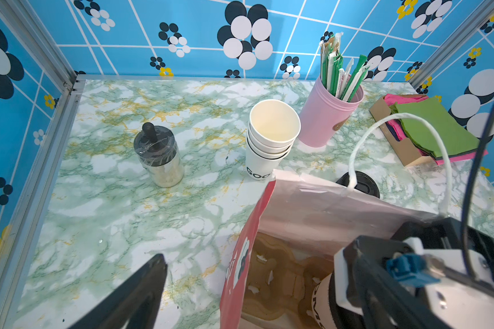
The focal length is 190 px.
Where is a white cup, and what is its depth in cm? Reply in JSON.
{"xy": [274, 121], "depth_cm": 36.4}
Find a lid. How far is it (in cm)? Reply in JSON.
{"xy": [154, 144], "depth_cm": 30.8}
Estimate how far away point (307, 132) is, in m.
0.488
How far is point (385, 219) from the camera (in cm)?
18.1
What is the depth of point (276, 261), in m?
0.336
